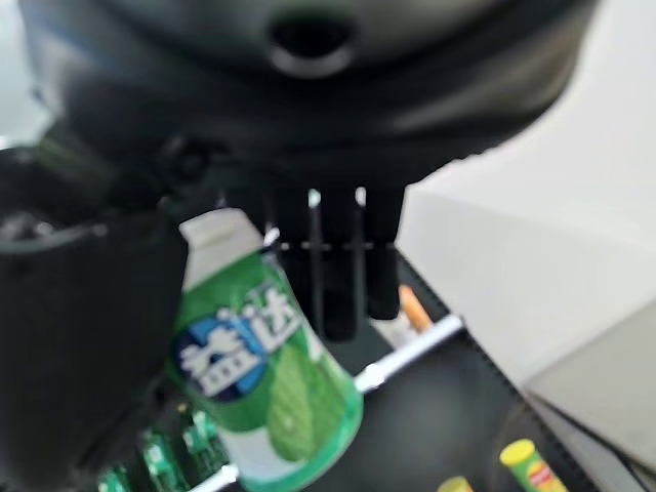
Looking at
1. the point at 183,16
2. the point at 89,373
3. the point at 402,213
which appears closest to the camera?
the point at 183,16

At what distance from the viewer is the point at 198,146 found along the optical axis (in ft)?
0.200

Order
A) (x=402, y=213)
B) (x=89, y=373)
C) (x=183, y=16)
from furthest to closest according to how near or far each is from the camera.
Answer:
1. (x=402, y=213)
2. (x=89, y=373)
3. (x=183, y=16)

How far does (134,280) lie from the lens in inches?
2.64

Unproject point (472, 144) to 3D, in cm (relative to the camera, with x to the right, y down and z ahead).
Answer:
(2.8, -2.2, 6.0)

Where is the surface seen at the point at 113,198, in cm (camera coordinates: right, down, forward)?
(-4.6, -1.2, 6.6)

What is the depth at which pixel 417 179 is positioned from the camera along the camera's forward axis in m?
0.075

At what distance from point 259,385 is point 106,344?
3.6 centimetres

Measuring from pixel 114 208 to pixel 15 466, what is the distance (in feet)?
0.183

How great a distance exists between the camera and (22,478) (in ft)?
0.201

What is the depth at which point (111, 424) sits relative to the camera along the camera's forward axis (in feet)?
0.233

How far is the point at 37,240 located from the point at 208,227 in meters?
0.033

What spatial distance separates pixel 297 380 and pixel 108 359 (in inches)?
1.77

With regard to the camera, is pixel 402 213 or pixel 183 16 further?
pixel 402 213

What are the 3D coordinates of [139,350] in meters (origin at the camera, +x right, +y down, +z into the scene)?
(-0.043, 0.021, 0.070)

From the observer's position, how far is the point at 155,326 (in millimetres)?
71

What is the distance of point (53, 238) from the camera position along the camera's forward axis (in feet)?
0.189

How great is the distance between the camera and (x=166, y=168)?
2.58 inches

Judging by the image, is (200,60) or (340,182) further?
(340,182)

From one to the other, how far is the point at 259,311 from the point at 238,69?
0.053 meters

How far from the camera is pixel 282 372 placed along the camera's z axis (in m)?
0.083

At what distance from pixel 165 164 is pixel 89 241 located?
0.021 meters

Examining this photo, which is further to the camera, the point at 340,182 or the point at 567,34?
the point at 340,182
